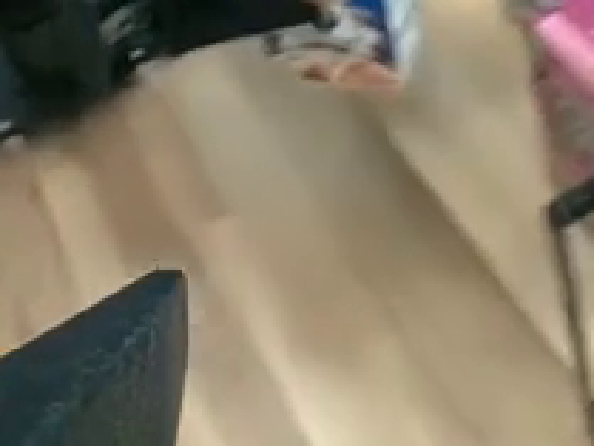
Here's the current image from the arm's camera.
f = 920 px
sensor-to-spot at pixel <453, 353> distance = 47.3 centimetres
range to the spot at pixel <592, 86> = 33.2 centimetres
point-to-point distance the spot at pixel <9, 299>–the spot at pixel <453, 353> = 28.2 centimetres
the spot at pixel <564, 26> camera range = 34.6 centimetres
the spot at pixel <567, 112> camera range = 36.4 centimetres
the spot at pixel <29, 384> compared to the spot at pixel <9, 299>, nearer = the spot at pixel <29, 384>
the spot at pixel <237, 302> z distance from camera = 53.3 centimetres
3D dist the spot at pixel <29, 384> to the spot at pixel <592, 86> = 29.5 centimetres
